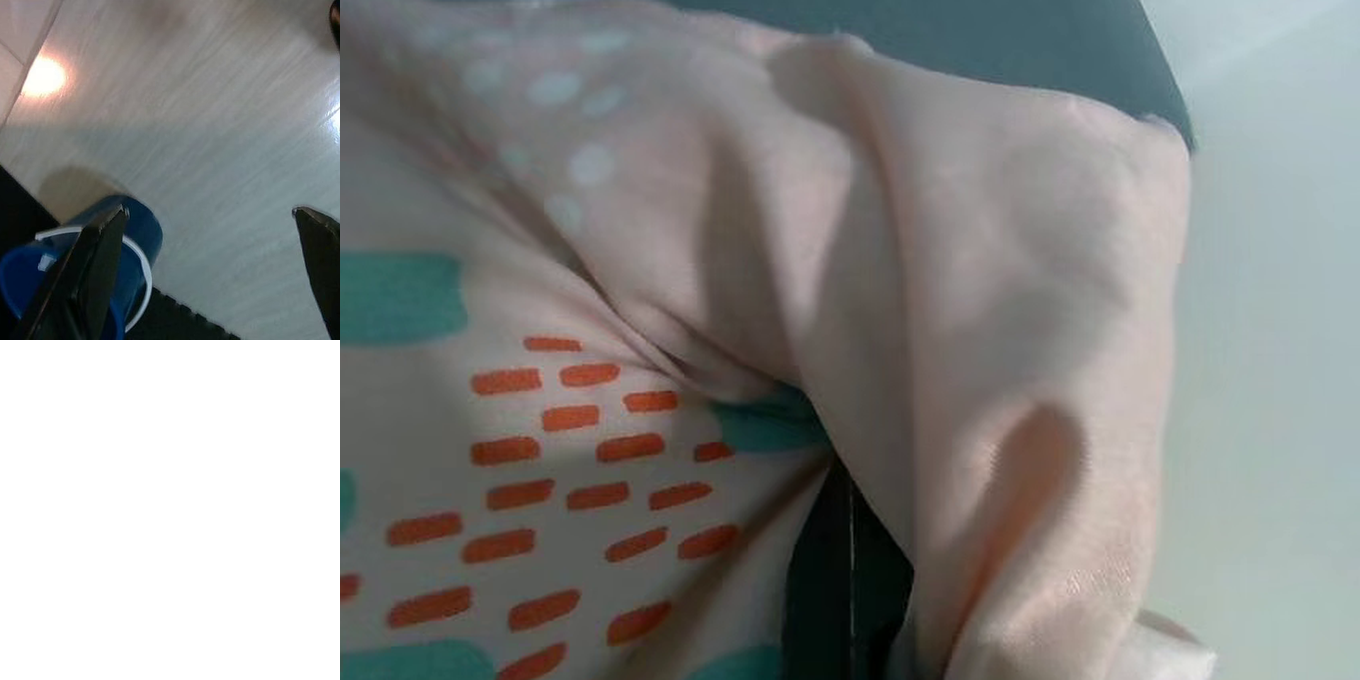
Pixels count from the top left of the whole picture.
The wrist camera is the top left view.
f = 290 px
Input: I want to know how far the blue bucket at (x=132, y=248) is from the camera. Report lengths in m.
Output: 0.509
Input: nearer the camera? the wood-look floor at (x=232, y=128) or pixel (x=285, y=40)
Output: pixel (x=285, y=40)
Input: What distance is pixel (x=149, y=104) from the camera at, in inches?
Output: 21.9
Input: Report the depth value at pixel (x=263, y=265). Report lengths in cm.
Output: 59.5
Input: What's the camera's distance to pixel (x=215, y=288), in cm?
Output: 66.1
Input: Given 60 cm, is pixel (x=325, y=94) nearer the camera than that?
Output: yes
